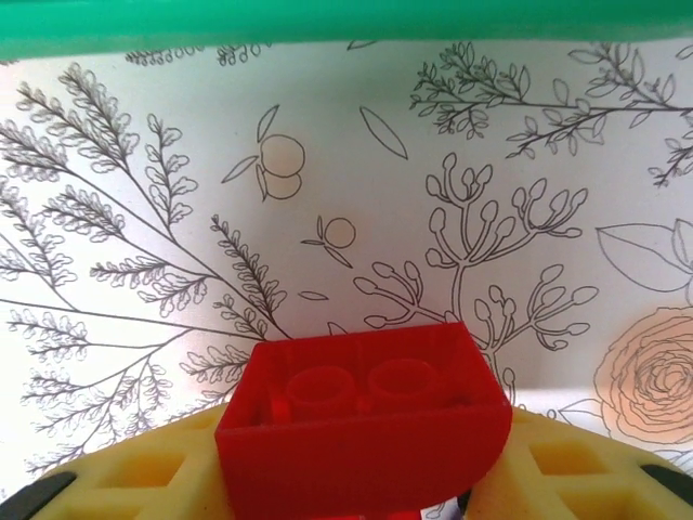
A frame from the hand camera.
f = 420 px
depth from camera for the point at (578, 68) -> 8.4 cm.
Distance of the point at (67, 160) relative to the point at (578, 68)? -> 10.8 cm.
Depth to the point at (217, 203), please. -> 9.1 cm.
